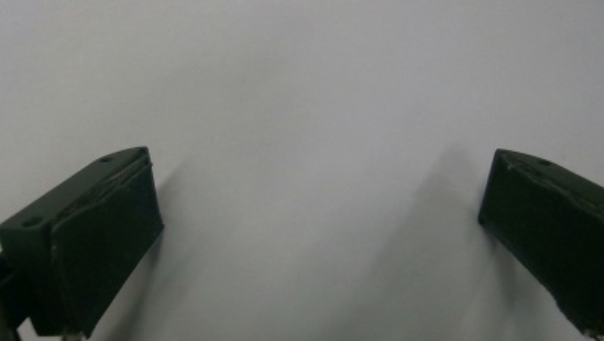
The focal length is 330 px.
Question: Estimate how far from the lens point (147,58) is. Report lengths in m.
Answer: Approximately 0.140 m.

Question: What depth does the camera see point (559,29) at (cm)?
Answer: 15.2 cm.

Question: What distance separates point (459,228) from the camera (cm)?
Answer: It's roughly 12.0 cm from the lens.

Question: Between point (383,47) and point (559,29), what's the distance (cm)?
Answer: Approximately 8.4 cm.

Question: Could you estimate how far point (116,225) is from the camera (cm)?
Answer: 7.5 cm.

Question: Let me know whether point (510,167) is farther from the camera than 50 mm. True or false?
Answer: True

